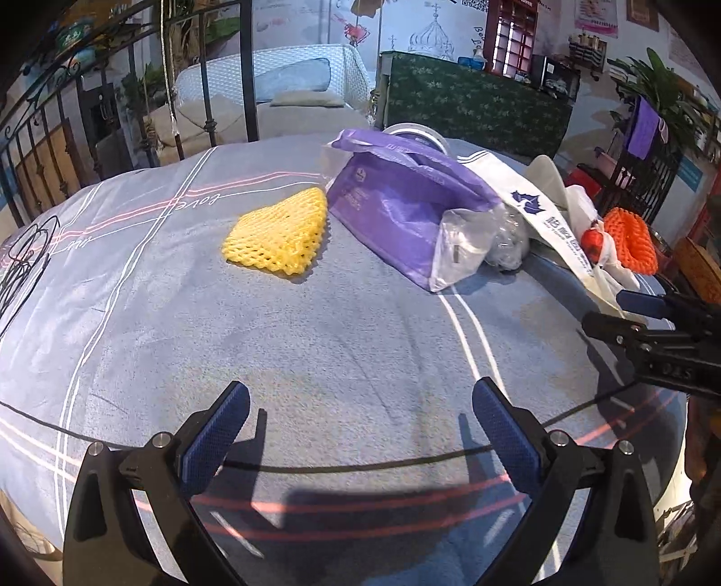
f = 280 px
Relative to the camera, the point at (317, 507) sits at a depth of 4 in.
Relative to the camera, the point at (279, 475) sits at a depth of 4 in.
Relative to the camera, the point at (573, 148) sits at a depth of 71 in.
Relative to the camera, the point at (407, 437) sits at a depth of 5 in.
